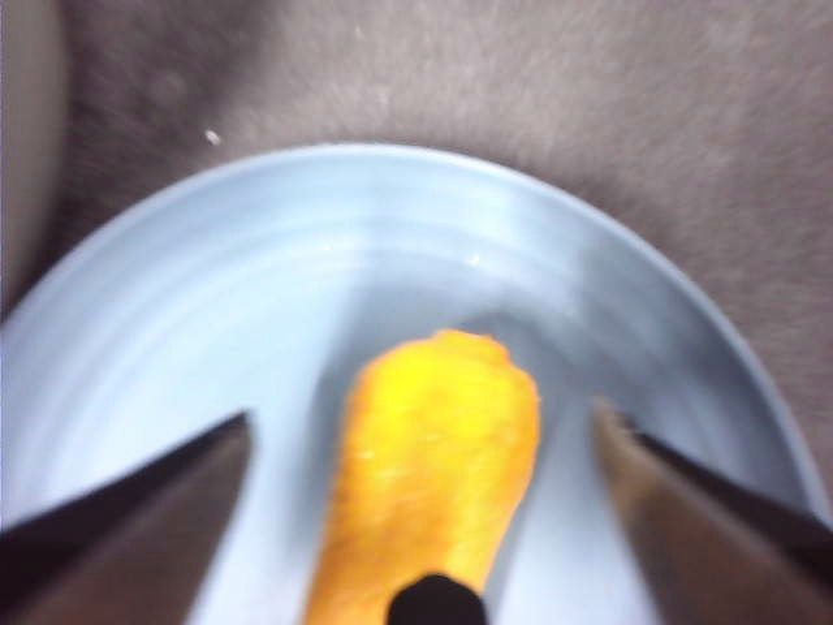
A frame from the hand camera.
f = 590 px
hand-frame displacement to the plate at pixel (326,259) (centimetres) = 2.6 to the left, 3.1 up and 2.9 forward
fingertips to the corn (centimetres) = 2.4
